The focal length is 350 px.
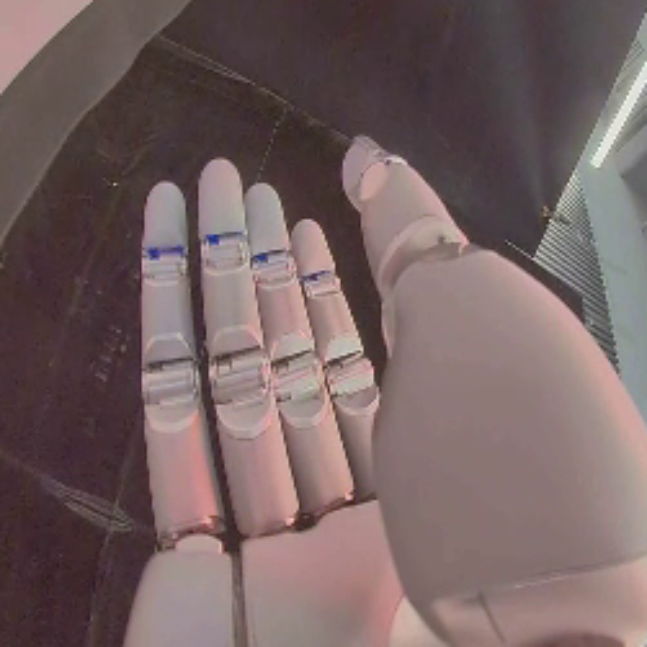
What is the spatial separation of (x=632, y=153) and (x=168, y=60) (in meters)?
3.373

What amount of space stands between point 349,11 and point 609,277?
178.9 cm

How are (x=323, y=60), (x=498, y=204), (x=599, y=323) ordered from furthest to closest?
(x=599, y=323)
(x=498, y=204)
(x=323, y=60)

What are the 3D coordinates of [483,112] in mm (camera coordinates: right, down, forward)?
(436, -487, 839)

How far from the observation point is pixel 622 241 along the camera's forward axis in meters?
1.709

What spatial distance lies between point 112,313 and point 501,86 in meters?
1.042

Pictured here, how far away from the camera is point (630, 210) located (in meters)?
1.961

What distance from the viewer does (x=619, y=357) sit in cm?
129.1

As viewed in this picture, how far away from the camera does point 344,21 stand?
744mm

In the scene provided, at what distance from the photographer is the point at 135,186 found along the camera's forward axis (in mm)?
708

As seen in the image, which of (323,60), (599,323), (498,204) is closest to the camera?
(323,60)

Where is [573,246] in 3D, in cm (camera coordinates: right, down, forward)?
(127.7, -31.3, 145.6)

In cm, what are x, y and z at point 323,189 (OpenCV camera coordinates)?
(-0.7, -27.5, 88.1)

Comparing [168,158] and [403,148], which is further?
[403,148]

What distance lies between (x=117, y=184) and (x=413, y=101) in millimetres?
758

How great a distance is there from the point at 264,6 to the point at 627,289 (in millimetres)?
2190

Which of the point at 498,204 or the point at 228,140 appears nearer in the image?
the point at 228,140

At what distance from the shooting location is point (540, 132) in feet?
2.764

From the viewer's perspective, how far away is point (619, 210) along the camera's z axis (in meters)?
1.858

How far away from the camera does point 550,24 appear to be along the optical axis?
64.9 centimetres

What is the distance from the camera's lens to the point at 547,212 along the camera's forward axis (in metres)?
0.994

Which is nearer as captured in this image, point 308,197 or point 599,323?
point 308,197

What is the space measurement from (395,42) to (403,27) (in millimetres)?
39
